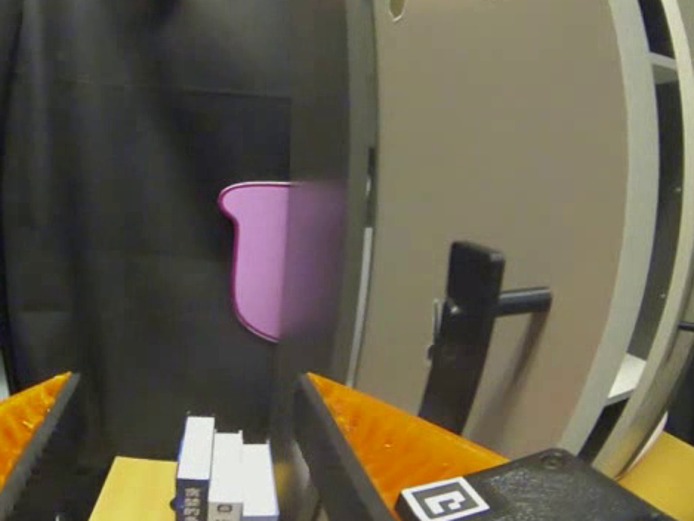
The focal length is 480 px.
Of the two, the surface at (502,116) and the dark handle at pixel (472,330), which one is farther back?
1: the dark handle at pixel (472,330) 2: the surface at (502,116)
2
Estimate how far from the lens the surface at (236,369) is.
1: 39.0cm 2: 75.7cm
2
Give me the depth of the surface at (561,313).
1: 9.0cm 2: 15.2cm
2
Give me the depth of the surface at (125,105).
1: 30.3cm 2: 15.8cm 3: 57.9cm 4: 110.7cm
3
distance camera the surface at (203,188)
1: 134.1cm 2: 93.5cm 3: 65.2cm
3
